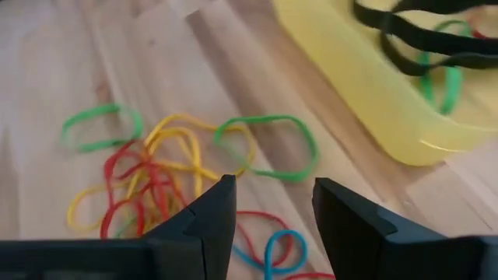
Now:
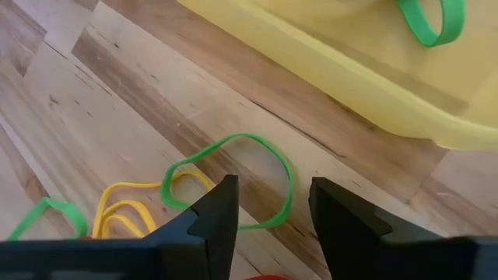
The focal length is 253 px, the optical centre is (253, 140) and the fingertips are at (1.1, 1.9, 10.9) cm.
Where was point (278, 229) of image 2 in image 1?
[290, 185]
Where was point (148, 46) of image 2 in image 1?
[244, 38]
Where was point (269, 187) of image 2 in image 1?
[294, 157]
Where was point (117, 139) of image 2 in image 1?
[193, 87]
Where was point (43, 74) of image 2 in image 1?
[154, 21]
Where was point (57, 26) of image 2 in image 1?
out of view
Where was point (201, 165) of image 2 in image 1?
[252, 128]
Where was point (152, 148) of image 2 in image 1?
[219, 104]
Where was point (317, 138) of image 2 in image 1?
[340, 141]
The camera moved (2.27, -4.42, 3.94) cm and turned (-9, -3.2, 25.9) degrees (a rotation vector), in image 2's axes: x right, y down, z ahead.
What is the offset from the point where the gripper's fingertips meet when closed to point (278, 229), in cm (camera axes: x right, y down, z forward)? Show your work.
Match in image 1: (290, 185)
Lens distortion: small
With the camera's turn undone = (290, 185) rotated by (9, 3.2, -25.9) degrees = (311, 123)
Disparity in y = 123 − 229 = -106 px
Pixels from centre = 123 − 140 = -17 px
Depth = (focal length × move down − pixels from centre × move ahead) / disparity = (253 × (-4.42) − (-17) × 3.94) / (-106) = (-1118.26 − (-66.98)) / (-106) = -1051.28 / (-106) = 9.9 cm
Right of the camera = (x − centre x) × depth / focal length = (278 − 253) × 9.9 / 253 = 1.0 cm
Down from the camera = (y − centre y) × depth / focal length = (229 − 140) × 9.9 / 253 = 3.5 cm
Offset = (right, down, depth) − fingertips = (1.0, 3.5, 9.9) − (1.1, 1.9, 10.9) = (-0.1, 1.6, -1.0) cm
Would the fingertips close on that exact spot? maybe
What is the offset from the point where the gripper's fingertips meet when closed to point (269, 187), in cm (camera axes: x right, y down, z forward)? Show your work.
Match in image 1: (294, 157)
Lens distortion: small
With the camera's turn undone = (294, 157) rotated by (9, 3.2, -25.9) degrees = (303, 95)
Disparity in y = 95 − 187 = -92 px
Pixels from centre = 95 − 140 = -45 px
Depth = (focal length × move down − pixels from centre × move ahead) / disparity = (253 × (-4.42) − (-45) × 3.94) / (-92) = (-1118.26 − (-177.3)) / (-92) = -940.96 / (-92) = 10.2 cm
Right of the camera = (x − centre x) × depth / focal length = (269 − 253) × 10.2 / 253 = 0.6 cm
Down from the camera = (y − centre y) × depth / focal length = (187 − 140) × 10.2 / 253 = 1.9 cm
Offset = (right, down, depth) − fingertips = (0.6, 1.9, 10.2) − (1.1, 1.9, 10.9) = (-0.5, 0.0, -0.7) cm
Would the fingertips close on that exact spot? yes
